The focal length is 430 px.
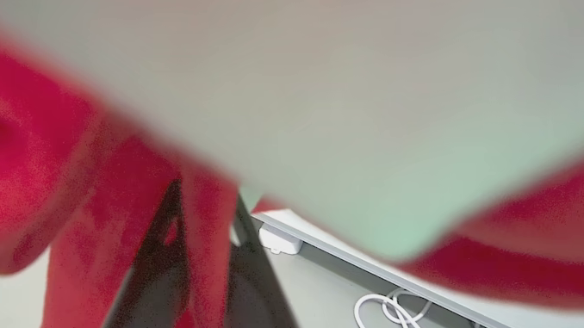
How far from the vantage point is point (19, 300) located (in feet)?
2.450

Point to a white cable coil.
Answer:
(401, 326)

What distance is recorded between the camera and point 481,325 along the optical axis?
0.756 metres

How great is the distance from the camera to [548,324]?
0.696 m

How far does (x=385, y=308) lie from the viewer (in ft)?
2.787

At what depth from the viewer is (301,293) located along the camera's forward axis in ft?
2.829
